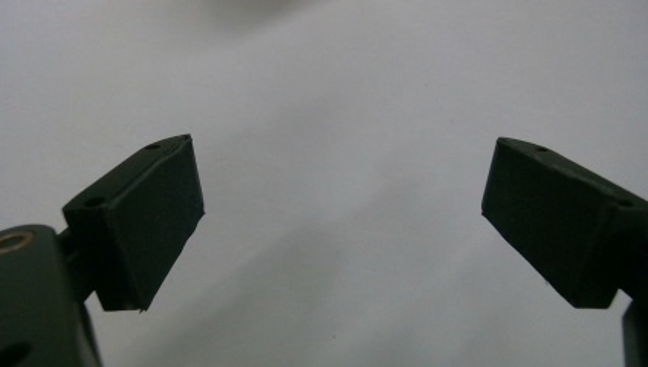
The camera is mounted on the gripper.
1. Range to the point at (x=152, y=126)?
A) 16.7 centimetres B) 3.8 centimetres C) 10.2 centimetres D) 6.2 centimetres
A)
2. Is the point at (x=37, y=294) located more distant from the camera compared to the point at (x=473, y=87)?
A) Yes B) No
B)
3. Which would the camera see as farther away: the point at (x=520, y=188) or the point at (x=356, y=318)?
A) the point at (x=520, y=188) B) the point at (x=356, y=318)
B)
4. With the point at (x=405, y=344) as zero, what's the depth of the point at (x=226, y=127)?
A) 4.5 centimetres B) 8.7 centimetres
A)
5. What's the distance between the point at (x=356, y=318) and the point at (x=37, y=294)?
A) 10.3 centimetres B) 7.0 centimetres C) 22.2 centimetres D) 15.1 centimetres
A)
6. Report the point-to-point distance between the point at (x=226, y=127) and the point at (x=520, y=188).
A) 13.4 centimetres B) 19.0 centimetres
A)
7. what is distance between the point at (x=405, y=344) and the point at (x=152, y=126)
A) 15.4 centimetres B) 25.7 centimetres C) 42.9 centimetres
A)
